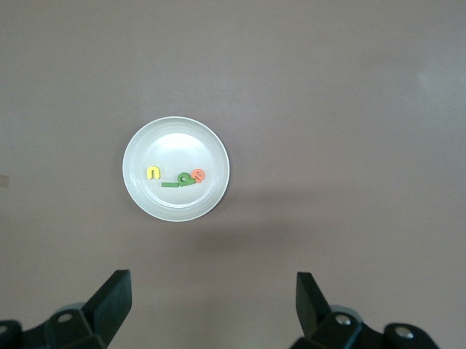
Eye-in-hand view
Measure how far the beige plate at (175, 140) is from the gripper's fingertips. 16.2 in
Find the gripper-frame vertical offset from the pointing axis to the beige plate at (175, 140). 3.2 in up
